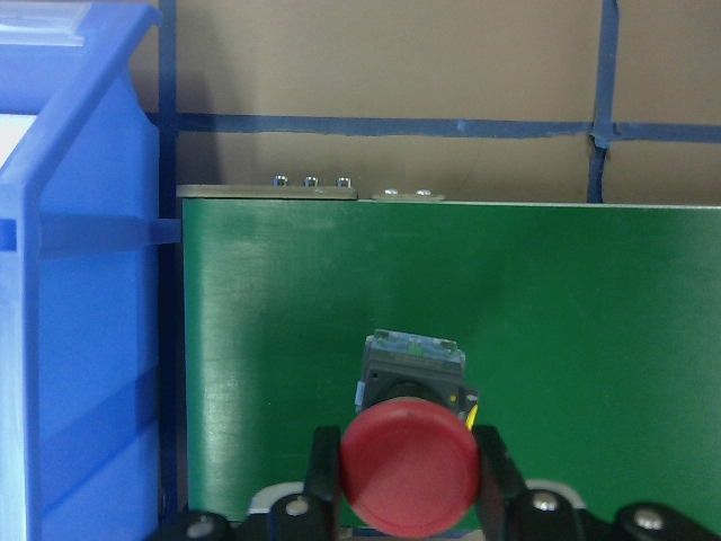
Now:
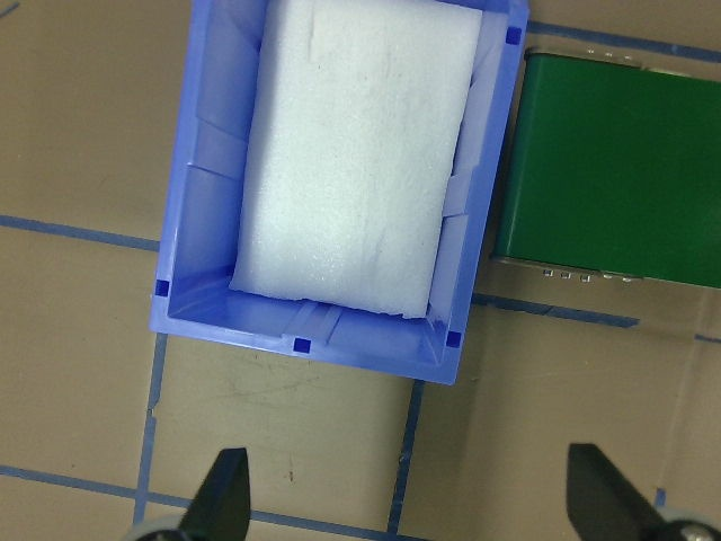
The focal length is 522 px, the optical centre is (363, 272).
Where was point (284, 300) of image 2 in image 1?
out of view
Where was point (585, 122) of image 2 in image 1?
[278, 298]
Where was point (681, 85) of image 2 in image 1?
[424, 217]
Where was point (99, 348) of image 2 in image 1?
out of view
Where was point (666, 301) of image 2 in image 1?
hidden
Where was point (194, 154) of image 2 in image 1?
out of view
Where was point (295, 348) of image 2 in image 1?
out of view
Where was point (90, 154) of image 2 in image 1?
out of view
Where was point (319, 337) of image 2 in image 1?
out of view
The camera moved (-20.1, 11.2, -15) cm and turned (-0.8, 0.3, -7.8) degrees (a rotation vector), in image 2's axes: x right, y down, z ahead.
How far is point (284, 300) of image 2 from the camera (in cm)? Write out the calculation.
In image 1: out of view, so can't triangulate
Depth ≈ 44.2 cm
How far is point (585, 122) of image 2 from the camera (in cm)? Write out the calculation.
In image 1: (278, 298)
Lens distortion: small
Corrected for the turn = (278, 298) rotated by (0.8, -0.3, 7.8) degrees = (273, 279)
Disparity in x = 273 - 585 = -312 px
Pixels from centre = 273 - 363 = -90 px
Depth = (focal length · move right - pixels from centre · move ahead) / disparity = (522 · (-20.1) - (-90) · (-15)) / (-312) = (-10492.2 - 1350) / (-312) = -11842.2 / (-312) = 38.0 cm
